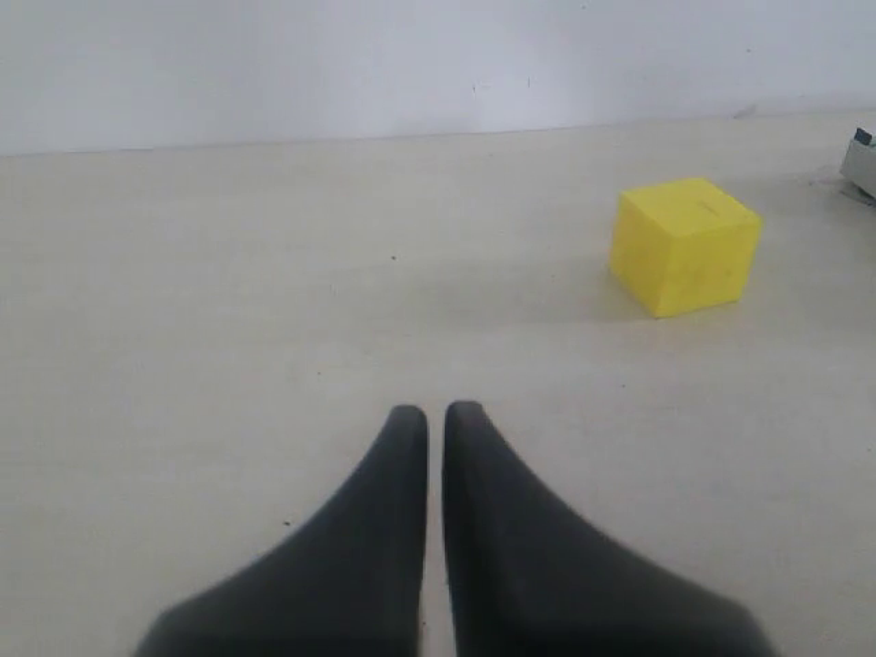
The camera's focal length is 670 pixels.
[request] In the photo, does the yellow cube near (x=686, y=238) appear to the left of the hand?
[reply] nope
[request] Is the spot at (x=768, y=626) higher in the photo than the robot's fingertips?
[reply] nope
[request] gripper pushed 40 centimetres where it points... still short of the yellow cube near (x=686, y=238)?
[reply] nope
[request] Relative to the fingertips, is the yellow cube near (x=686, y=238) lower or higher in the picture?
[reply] higher
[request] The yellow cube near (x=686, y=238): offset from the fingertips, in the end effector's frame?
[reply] 13.8 centimetres right, 2.9 centimetres down, 26.1 centimetres forward
